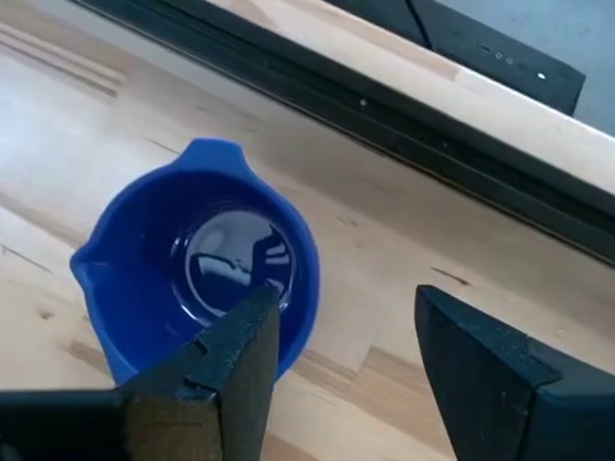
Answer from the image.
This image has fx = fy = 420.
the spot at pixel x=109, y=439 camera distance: 0.035 meters
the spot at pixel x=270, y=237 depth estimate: 0.170 meters
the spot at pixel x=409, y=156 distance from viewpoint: 0.159 meters
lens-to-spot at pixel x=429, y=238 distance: 0.166 meters
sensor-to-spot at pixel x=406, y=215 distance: 0.167 meters
